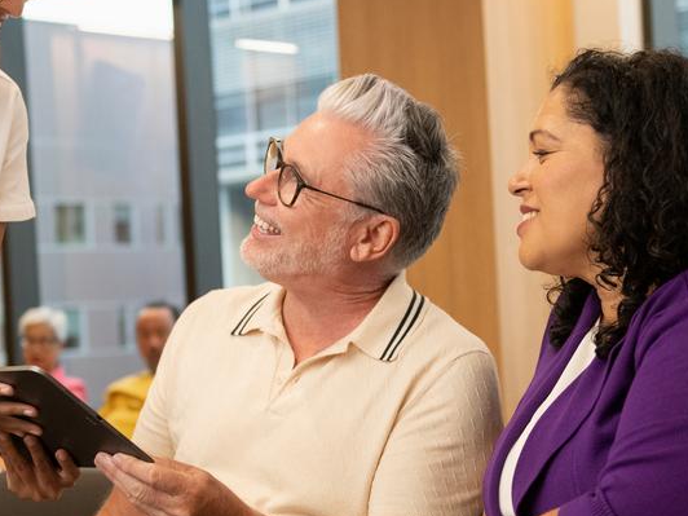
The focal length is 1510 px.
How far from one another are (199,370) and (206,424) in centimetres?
9

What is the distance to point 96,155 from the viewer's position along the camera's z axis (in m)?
8.48

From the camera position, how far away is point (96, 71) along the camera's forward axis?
27.5 ft

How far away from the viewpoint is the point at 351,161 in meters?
2.09

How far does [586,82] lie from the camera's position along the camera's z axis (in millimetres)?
1791

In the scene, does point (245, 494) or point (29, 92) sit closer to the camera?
point (245, 494)

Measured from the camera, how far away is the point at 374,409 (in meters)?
1.95

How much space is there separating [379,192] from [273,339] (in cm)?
25

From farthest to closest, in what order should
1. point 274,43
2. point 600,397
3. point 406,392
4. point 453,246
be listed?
point 274,43 → point 453,246 → point 406,392 → point 600,397

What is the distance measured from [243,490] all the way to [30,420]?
36 cm

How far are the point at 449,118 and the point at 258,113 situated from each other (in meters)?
1.99

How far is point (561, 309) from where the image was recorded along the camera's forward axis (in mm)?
1889

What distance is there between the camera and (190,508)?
1616mm

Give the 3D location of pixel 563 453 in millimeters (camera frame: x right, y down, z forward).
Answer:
(243, 217, 1664)

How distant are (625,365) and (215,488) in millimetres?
465

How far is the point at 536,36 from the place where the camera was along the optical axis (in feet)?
19.7

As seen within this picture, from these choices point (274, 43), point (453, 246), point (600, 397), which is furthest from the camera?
point (274, 43)

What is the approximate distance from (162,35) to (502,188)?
2880 millimetres

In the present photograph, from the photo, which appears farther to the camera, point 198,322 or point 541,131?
point 198,322

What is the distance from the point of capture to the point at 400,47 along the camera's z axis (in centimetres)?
608

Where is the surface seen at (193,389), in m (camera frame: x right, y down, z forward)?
(-0.21, 0.19, 2.13)

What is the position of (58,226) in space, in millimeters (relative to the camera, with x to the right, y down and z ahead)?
(-1612, -174, 8519)

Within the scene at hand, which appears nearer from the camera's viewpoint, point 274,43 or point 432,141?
point 432,141
